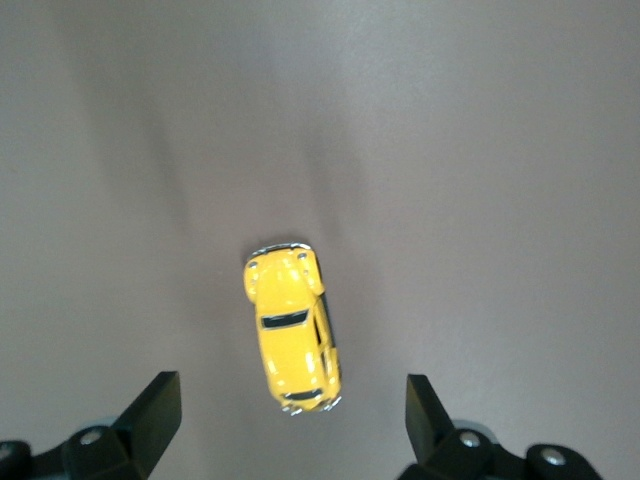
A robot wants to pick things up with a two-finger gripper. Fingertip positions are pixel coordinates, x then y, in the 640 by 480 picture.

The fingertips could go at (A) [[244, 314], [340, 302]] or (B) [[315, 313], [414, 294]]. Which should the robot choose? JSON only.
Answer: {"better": "A", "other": "finger_hits_object"}

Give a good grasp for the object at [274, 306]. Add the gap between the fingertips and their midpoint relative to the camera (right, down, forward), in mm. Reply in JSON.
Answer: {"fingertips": [[249, 338], [345, 321]], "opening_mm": 63, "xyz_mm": [-16, 56, 247]}

